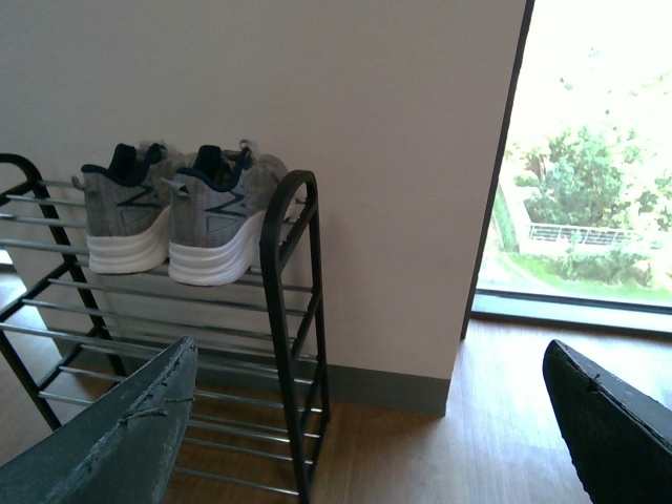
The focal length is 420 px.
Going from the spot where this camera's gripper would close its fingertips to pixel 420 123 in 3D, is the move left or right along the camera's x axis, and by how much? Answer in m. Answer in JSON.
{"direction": "right", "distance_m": 0.102}

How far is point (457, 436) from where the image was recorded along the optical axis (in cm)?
84.7

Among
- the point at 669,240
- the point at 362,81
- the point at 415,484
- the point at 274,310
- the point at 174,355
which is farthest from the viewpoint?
the point at 669,240

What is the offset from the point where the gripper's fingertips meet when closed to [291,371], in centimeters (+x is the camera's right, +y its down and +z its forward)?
(-5.7, 10.3, 35.8)

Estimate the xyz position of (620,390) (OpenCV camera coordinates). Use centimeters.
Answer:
(5.4, 2.5, 7.9)

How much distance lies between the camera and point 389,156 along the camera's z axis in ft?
1.871

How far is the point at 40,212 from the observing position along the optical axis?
655 millimetres

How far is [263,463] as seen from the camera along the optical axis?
81.3 centimetres

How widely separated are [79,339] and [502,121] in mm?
722

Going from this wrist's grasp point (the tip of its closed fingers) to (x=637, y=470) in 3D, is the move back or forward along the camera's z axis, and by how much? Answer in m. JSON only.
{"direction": "back", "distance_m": 0.028}

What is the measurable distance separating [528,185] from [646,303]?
535 millimetres

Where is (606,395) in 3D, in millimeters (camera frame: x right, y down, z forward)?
(51, 26, 79)

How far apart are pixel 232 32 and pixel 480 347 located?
902mm

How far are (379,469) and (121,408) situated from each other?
0.823m

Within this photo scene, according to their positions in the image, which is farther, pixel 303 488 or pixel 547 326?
pixel 547 326

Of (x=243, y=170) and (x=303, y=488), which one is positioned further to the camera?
(x=303, y=488)

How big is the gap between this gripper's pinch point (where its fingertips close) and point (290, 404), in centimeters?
43.5

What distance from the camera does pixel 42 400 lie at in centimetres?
75.2

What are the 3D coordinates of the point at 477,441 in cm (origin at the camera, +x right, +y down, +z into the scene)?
(28.3, 37.1, 83.4)

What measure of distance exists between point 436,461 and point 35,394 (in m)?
0.744

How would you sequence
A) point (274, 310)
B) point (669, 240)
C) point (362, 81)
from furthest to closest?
point (669, 240) > point (362, 81) > point (274, 310)

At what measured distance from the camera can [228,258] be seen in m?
0.429

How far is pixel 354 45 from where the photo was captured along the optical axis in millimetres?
501

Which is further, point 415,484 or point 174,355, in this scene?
point 415,484

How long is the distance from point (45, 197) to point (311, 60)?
434 mm

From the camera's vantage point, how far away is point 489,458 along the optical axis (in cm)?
80.2

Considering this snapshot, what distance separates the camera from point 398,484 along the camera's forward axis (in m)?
0.767
